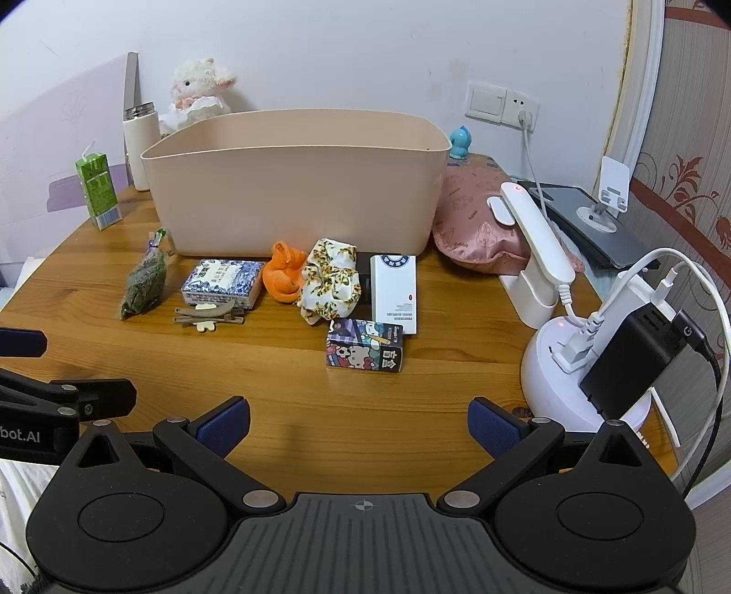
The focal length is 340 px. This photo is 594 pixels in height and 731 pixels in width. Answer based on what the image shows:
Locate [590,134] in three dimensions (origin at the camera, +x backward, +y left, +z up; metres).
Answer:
(-0.623, -0.563, 0.466)

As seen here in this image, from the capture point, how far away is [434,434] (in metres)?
0.203

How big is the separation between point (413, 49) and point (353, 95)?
17.1cm

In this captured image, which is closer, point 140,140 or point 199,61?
point 140,140

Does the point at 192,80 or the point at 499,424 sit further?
the point at 192,80

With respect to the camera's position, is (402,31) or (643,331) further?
(402,31)

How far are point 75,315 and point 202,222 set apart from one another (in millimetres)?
170

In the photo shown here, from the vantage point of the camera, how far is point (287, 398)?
216 millimetres

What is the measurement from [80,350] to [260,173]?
0.225m

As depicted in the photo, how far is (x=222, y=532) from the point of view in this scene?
4.5 centimetres

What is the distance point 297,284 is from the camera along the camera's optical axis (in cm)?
28.3

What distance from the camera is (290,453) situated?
0.618 feet

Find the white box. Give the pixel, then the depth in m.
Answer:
(393,293), 0.251 m

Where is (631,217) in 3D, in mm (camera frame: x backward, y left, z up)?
(-643, -675, 261)

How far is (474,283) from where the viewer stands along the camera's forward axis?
0.320 m

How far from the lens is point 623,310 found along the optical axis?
17.7 cm

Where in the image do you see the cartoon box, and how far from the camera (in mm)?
(364,351), 225 mm

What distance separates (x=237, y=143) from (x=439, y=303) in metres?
0.348

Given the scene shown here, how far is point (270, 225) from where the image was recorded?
0.947ft
